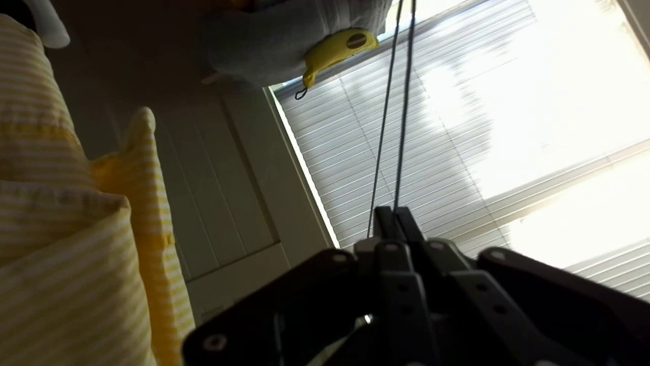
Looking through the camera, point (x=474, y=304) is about 9 cm away.
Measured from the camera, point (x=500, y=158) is 94 cm away.
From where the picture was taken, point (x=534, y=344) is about 8 cm away.
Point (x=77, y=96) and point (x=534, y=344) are 126 cm apart.
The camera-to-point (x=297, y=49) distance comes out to 76 cm.
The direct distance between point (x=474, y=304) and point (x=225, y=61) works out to 77 cm.
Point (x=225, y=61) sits 76 cm from the camera.
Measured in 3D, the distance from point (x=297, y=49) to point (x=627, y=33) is 82 cm.
